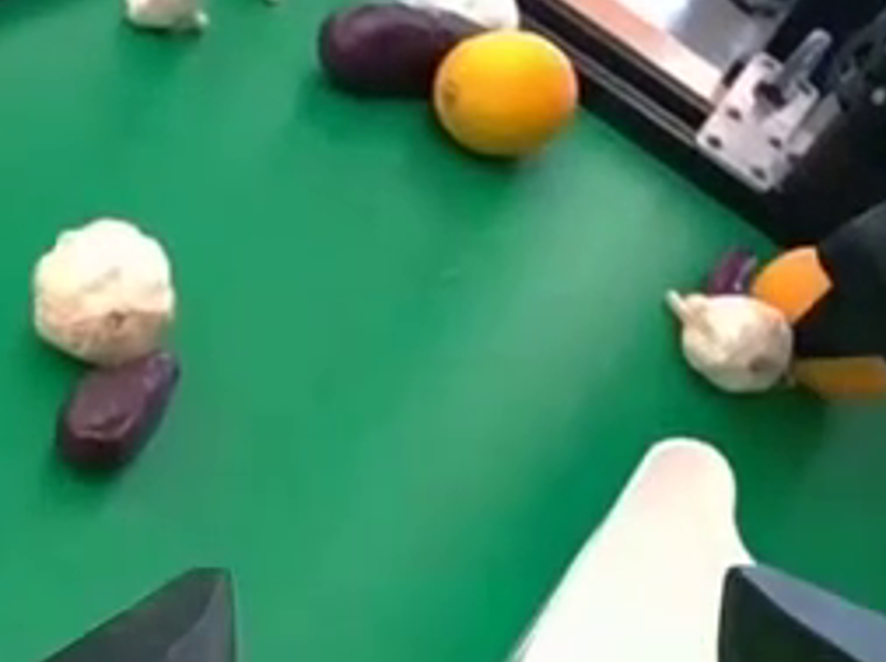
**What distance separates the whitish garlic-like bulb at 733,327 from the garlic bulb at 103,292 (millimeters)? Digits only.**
280

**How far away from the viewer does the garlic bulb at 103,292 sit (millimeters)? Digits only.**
353

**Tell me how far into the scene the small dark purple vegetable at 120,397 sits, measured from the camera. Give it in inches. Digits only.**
13.6

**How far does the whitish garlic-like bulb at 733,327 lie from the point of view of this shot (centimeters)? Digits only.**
49.5

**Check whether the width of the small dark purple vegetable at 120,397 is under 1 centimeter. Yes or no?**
No.

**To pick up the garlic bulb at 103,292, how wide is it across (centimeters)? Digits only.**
4.3

